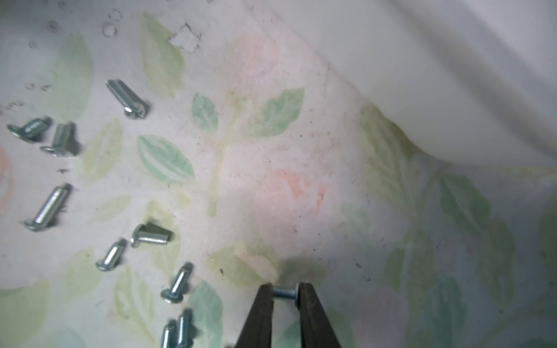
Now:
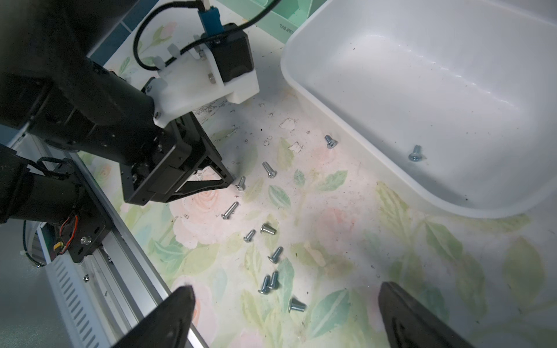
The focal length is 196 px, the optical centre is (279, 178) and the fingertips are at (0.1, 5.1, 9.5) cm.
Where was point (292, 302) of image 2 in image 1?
out of view
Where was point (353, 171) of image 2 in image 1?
[316, 89]
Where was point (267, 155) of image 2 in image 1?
[119, 62]
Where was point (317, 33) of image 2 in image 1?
out of view
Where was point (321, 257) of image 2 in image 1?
[269, 267]
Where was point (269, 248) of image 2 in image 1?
[163, 270]
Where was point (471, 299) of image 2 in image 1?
[496, 282]
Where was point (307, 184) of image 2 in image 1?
[225, 126]
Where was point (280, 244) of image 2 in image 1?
[186, 258]
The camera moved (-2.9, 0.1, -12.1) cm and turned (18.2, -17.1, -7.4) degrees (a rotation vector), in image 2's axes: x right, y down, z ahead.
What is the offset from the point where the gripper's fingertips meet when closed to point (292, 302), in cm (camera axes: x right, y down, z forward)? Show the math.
Match in image 1: out of view, so can't triangulate
Depth ≈ 20.3 cm
Right of the camera ≈ 1.3 cm
Down from the camera ≈ 11.9 cm
From the fingertips = (right, down, depth) − fingertips = (1.3, 11.9, 20.3) − (0.1, 5.1, 9.5) = (1.2, 6.8, 10.8) cm
Is that point where the fingertips would close? no
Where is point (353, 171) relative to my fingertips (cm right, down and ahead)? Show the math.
Match in image 1: (316, 89)
Lens distortion: small
With the camera's turn undone = (316, 89) rotated by (-18.2, 17.1, 7.4) degrees = (384, 161)
Disparity in x = 384 − 353 = 31 px
Pixels from centre = 384 − 279 = 105 px
Depth = (focal length × move right − pixels from centre × move ahead) ÷ disparity = (196 × (-2.9) − 105 × (-12.1)) ÷ 31 = (-568.4 − (-1270.5)) ÷ 31 = 702.1 ÷ 31 = 22.6 cm
Right of the camera = (x − centre x) × depth ÷ focal length = (353 − 279) × 22.6 ÷ 196 = 8.5 cm
Down from the camera = (y − centre y) × depth ÷ focal length = (171 − 178) × 22.6 ÷ 196 = -0.8 cm
From the fingertips = (right, down, depth) − fingertips = (8.5, -0.8, 22.6) − (0.1, 5.1, 9.5) = (8.4, -5.9, 13.1) cm
Is that point where the fingertips would close? no
